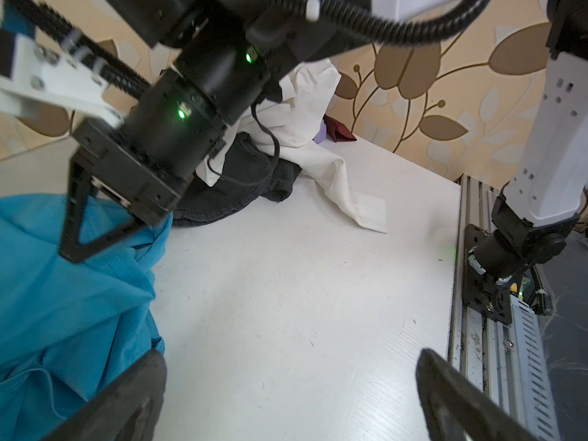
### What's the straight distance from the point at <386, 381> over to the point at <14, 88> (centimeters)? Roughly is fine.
40

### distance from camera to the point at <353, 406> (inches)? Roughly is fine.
11

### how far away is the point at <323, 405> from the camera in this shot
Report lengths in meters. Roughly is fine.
0.27

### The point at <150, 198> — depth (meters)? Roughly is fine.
0.17

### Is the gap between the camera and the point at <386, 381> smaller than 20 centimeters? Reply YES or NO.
NO

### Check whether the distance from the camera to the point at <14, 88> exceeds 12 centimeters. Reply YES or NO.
YES

